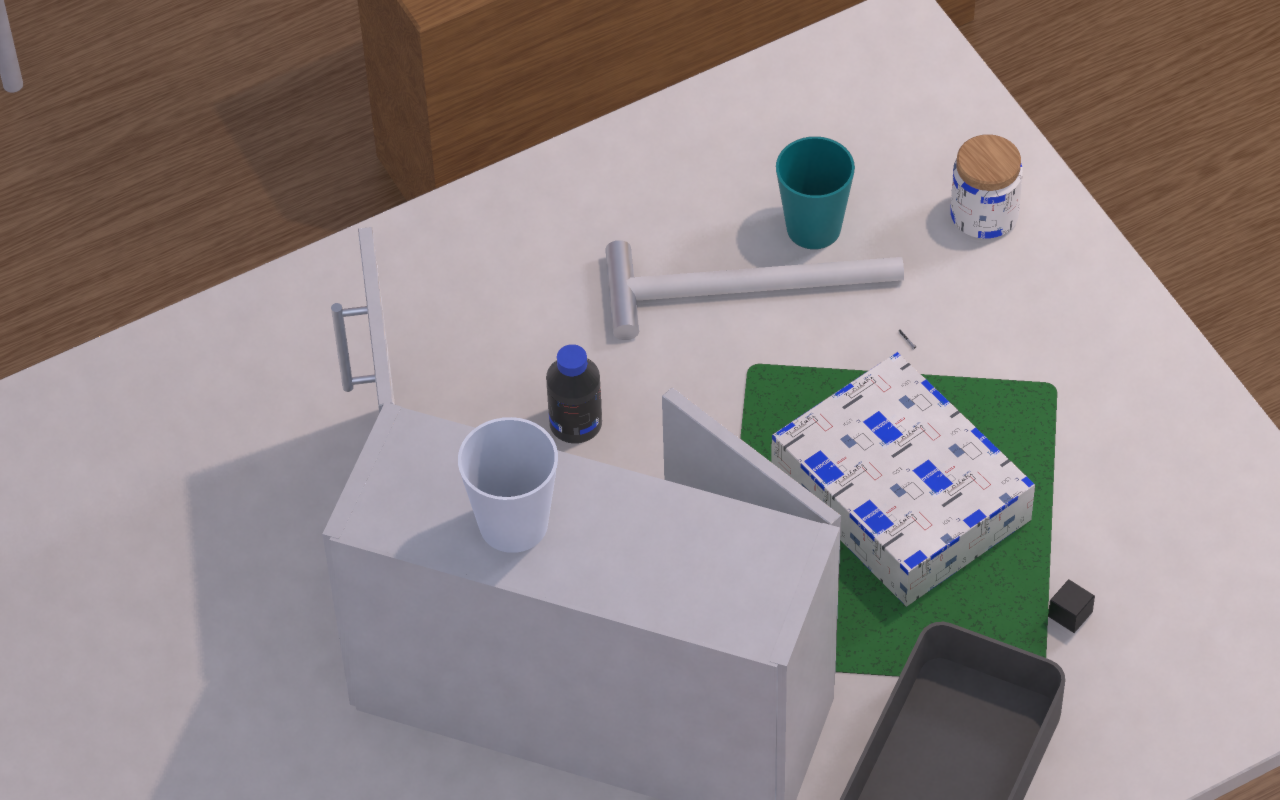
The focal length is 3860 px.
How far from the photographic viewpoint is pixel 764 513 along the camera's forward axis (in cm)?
349.5

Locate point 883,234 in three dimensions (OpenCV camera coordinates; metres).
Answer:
(0.256, -0.174, 4.055)

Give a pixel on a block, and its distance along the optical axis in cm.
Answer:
(1071, 606), 374.3 cm

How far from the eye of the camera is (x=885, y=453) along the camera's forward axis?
3.81m

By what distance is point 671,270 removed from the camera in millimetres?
4034

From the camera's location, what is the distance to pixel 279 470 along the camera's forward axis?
389.7cm

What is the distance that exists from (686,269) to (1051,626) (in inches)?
22.36

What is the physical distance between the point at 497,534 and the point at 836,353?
63.6 centimetres

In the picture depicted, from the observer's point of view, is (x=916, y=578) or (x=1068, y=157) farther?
(x=1068, y=157)

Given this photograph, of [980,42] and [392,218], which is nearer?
[392,218]

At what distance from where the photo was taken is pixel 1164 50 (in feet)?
17.75

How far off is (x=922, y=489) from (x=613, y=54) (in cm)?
144.1

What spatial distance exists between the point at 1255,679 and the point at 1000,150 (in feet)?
2.07

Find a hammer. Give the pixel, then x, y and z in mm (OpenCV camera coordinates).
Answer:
(727, 282), at (90, -122, 3994)

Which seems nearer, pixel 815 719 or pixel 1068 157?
pixel 815 719

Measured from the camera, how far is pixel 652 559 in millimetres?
3469

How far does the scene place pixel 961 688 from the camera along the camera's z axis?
12.220ft

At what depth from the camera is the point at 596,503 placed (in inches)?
138.01

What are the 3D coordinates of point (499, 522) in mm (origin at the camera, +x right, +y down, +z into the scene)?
(-125, 109, 3425)
